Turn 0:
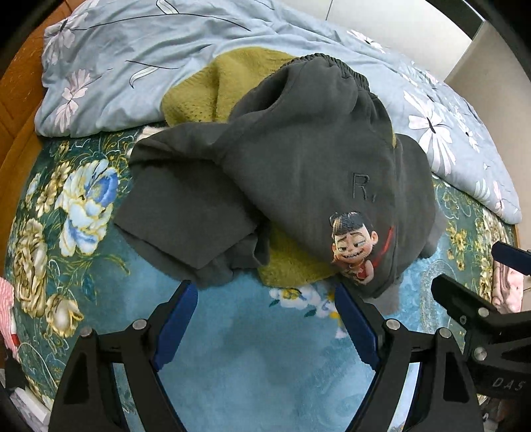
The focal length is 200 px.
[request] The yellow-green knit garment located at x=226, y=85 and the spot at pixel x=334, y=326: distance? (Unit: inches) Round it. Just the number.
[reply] 13
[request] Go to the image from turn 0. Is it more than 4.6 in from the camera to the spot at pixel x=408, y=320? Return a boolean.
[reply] True
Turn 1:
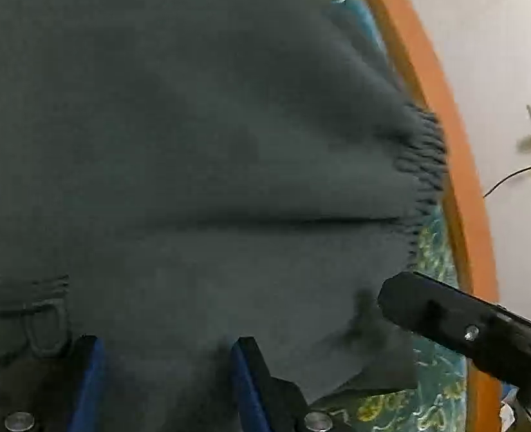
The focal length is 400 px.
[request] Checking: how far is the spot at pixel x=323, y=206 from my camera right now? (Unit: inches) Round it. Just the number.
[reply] 5
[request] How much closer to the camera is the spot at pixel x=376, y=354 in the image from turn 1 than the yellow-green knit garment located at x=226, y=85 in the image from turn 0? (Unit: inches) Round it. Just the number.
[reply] 2
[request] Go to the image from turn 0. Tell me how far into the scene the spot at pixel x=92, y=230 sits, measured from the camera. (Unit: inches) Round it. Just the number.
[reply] 9
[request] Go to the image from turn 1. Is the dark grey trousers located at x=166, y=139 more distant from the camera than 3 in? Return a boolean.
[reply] True
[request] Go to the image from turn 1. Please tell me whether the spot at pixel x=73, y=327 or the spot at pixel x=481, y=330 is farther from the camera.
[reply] spot at pixel x=481, y=330
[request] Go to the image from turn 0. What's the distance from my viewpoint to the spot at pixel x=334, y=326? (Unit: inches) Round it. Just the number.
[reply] 9
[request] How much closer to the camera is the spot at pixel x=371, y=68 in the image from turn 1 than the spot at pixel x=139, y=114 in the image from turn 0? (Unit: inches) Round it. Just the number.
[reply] 5
